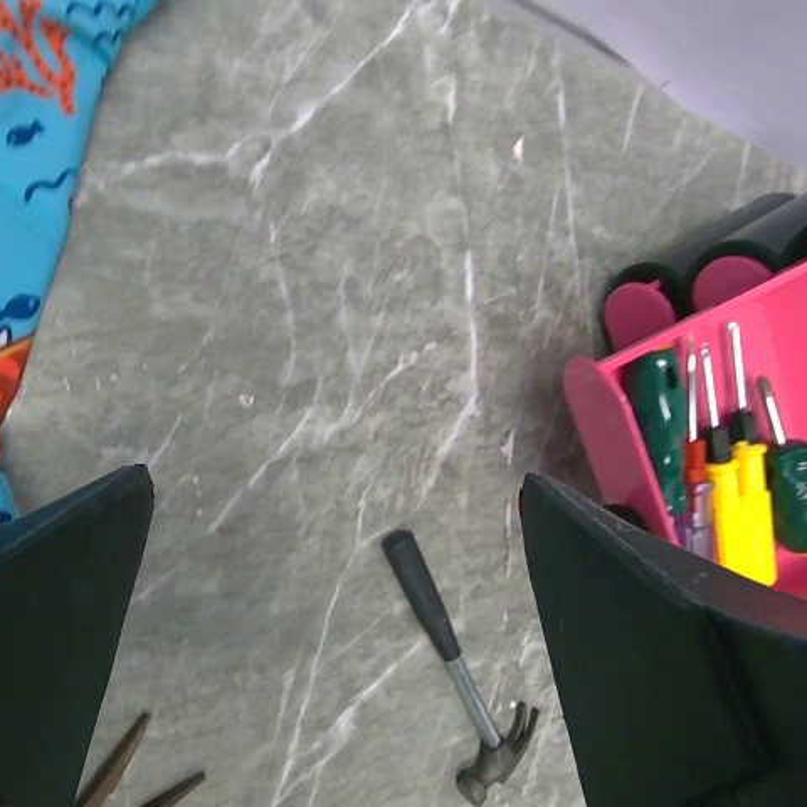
**Would the claim 'the hammer located at column 500, row 755 sits to the left of the green-handled screwdriver located at column 806, row 508 from the camera's view' be accurate?**
Yes.

**If a robot told to pick up whichever of the green-handled screwdriver located at column 806, row 508 or the hammer located at column 500, row 755 is on the left grabbed the wrong one, which did it grab?**
The green-handled screwdriver.

**If this image loads line by line from the top down, which of the hammer located at column 500, row 755 or the green-handled screwdriver located at column 806, row 508 appears on screen first?**
The green-handled screwdriver.

